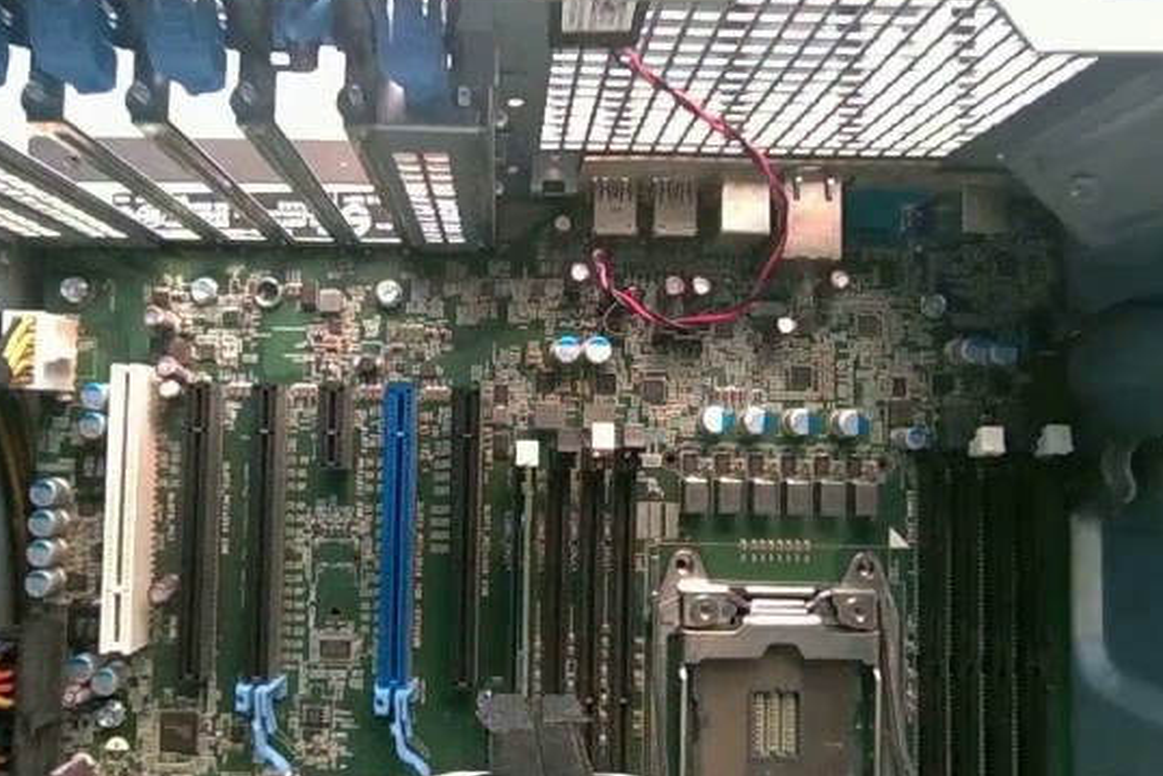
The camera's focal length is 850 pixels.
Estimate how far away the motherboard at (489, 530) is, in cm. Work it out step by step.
Physical span ≈ 28.8 cm
Endpoints: (39, 537), (977, 523)
Span in pixels = √((977 - 39)² + (537 - 523)²) = 938 px
Distance from the camera = focal length · physical span / span in pixels = 850 · 28.8 / 938 = 26.1 cm
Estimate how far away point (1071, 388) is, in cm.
26.3
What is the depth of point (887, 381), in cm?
26.6
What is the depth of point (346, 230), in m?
0.250
